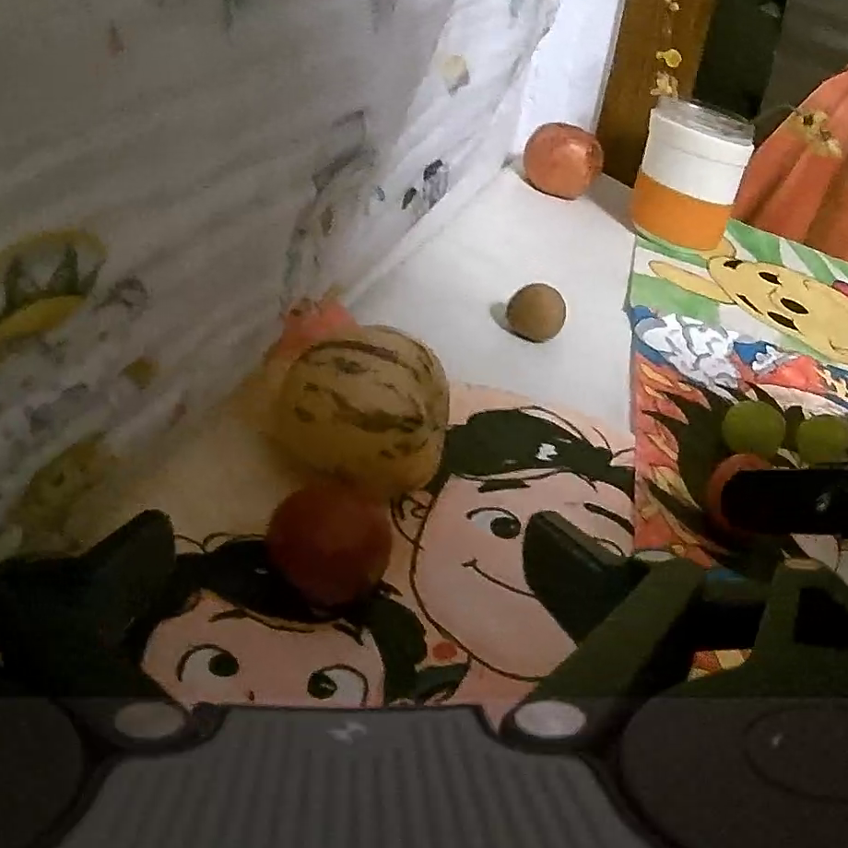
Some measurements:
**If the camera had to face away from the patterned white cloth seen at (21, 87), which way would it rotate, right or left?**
right

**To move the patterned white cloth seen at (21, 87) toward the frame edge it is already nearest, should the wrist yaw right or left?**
right

